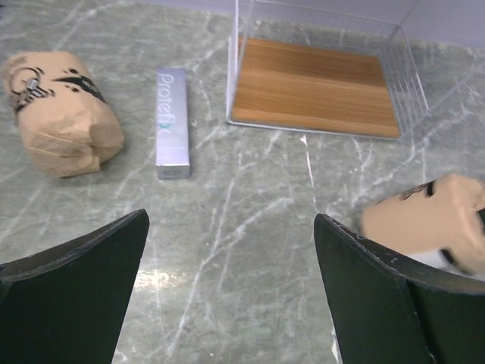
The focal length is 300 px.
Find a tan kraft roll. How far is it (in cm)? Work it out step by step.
Location: (71, 132)
Edge pixels: (19, 131), (99, 91)
Apparent size = √((99 - 19)² + (131 - 91)²) = 89 px
Real size ≈ 9.5 cm
Distance = focal length · real size / apparent size = 300 · 9.5 / 89 = 32.0 cm
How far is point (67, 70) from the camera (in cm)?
34.2
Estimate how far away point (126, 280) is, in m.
0.124
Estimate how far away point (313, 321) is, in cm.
36.4
